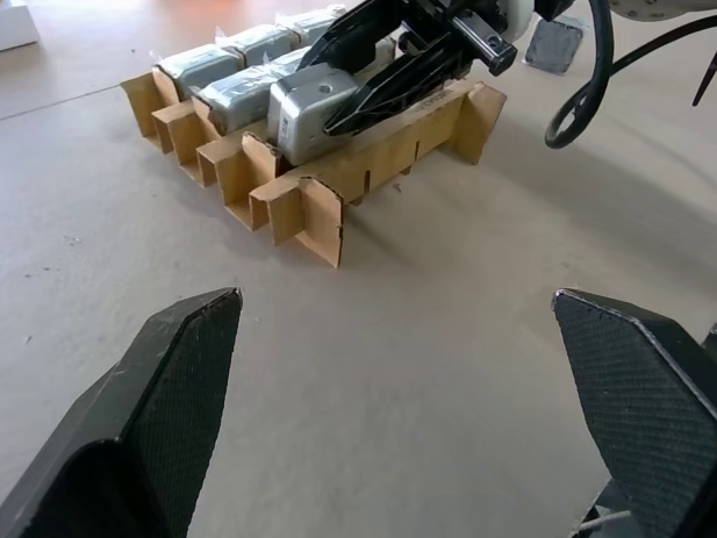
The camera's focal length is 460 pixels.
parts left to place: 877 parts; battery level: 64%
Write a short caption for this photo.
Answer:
A robot arm's black gripper holds a silvery metal block at a cardboard divider tray, seen from between another gripper's fingers.
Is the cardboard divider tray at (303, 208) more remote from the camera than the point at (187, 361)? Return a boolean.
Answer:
True
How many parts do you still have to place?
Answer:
877 parts
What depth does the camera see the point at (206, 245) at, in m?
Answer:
Around 0.231 m.
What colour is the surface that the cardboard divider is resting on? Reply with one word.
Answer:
Grey
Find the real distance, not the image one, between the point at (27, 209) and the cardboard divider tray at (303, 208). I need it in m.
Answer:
Around 0.142 m.
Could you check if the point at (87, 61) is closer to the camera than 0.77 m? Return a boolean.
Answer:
True
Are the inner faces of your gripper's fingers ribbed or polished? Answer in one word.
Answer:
Ribbed
